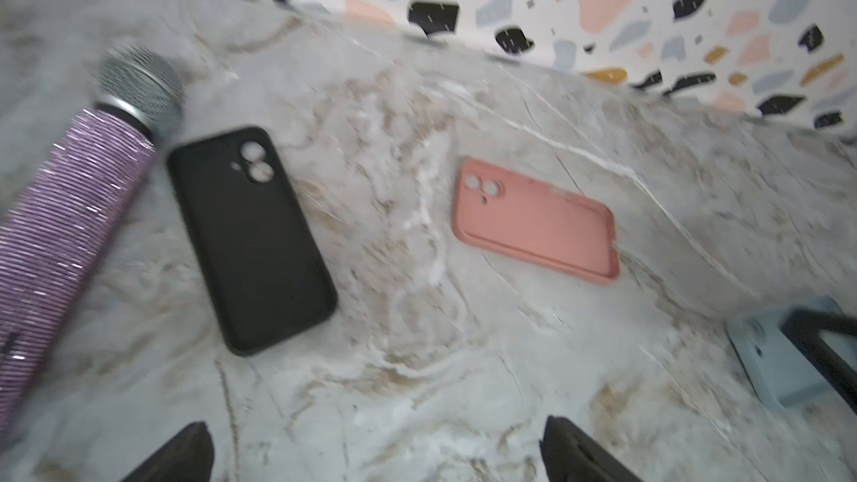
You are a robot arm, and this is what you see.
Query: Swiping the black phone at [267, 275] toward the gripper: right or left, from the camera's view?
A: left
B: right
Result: B
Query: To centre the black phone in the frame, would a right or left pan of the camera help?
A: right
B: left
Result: B
